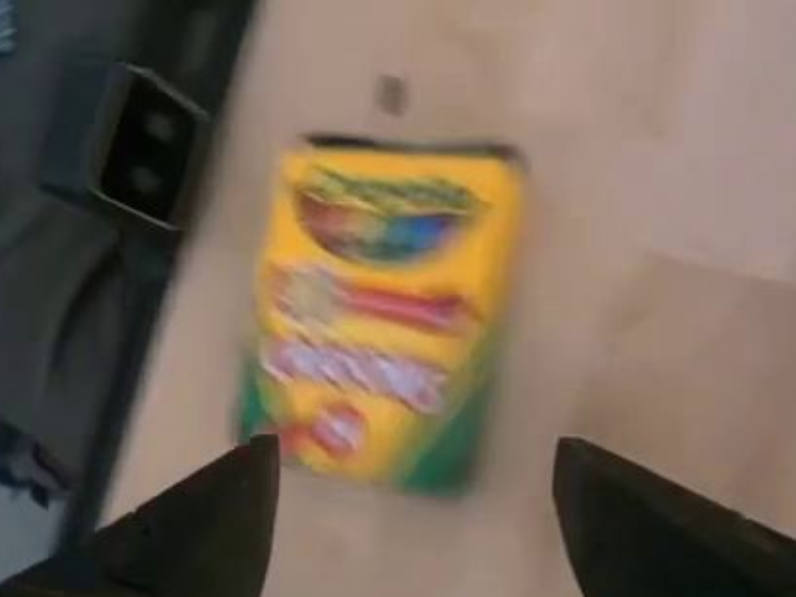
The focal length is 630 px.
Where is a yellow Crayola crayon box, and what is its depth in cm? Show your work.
Position in the image: (380, 280)
Endpoints: (347, 477), (405, 148)
Size in the image = sqrt((405 - 347)^2 + (477 - 148)^2) = 334 px
Physical size: about 9.7 cm
Depth = focal length * physical size / size in the image = 630 * 9.7 / 334 = 18.3 cm
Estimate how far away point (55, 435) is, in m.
0.49
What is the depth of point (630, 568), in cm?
8.1
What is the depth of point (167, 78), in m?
0.22
